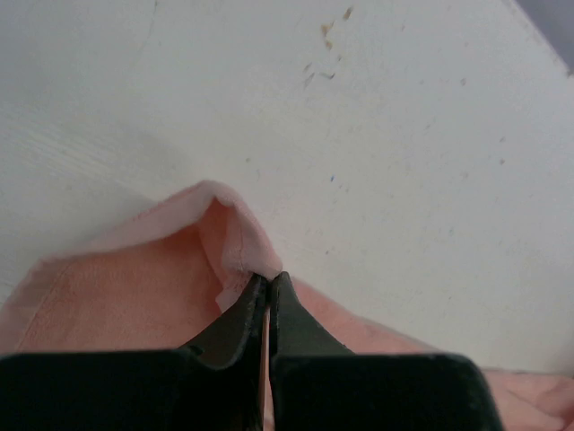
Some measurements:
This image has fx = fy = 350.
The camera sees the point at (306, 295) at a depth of 28.3 centimeters.
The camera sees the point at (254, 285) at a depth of 12.2 centimeters.
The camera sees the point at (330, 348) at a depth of 7.2 centimeters.
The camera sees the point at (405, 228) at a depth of 34.0 centimeters.
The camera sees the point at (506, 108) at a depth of 42.6 centimeters.
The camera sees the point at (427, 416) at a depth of 3.0 centimeters.
